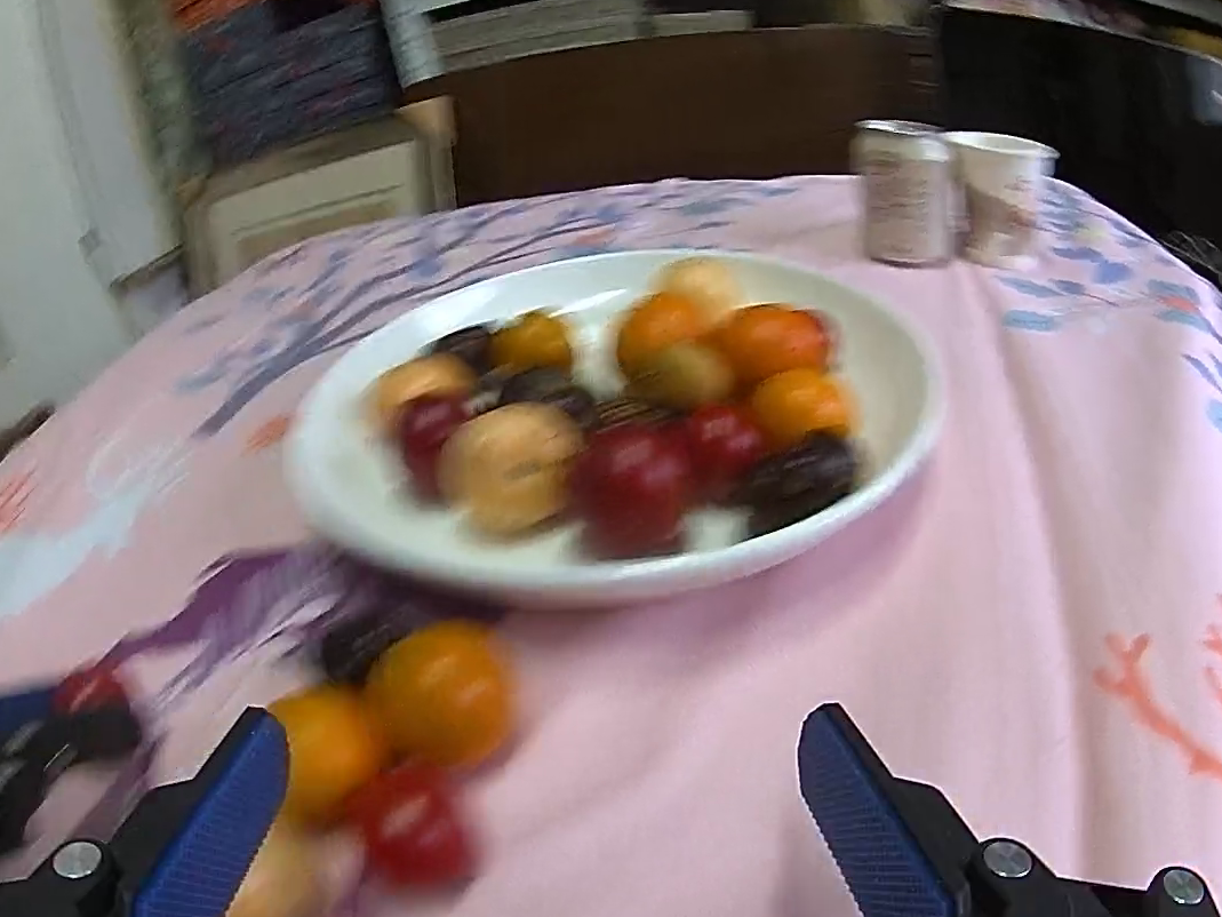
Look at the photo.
How far does the camera sit from the white plate, in centimetres?

Roughly 26.6 cm

The tan round fruit located at (x=506, y=462) width, in centimetres?

Roughly 4.7 cm

What depth does the camera see the cloth located at (x=1148, y=618) at, in centimetres?

Roughly 15.1 cm

Estimate depth: the paper cup located at (x=1001, y=173). Answer in centimetres.

Roughly 32.8 cm

Find the distance between the cloth located at (x=1148, y=618) and the tan round fruit located at (x=506, y=462). Answer in centimetres.

Roughly 20.9 cm

